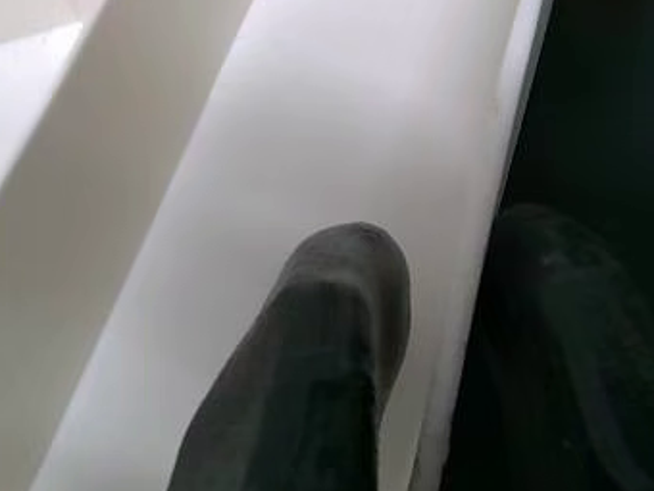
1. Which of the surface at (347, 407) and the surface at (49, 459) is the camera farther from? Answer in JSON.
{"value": "surface at (49, 459)"}
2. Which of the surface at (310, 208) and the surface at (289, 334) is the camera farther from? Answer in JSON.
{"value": "surface at (310, 208)"}
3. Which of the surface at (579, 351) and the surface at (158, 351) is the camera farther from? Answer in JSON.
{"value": "surface at (158, 351)"}
